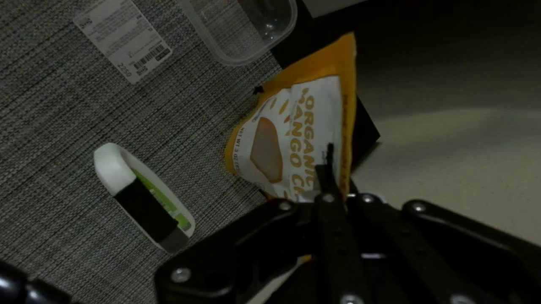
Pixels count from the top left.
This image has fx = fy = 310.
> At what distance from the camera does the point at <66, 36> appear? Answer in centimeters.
Approximately 23.3 centimeters
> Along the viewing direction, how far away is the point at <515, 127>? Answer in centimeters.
Approximately 30.0 centimeters
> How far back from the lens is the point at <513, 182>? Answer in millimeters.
Approximately 266 millimeters
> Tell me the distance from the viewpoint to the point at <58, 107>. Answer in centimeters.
Approximately 23.9 centimeters
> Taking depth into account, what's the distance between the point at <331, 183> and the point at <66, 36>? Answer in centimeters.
Approximately 22.6 centimeters
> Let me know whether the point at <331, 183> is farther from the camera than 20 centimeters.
No
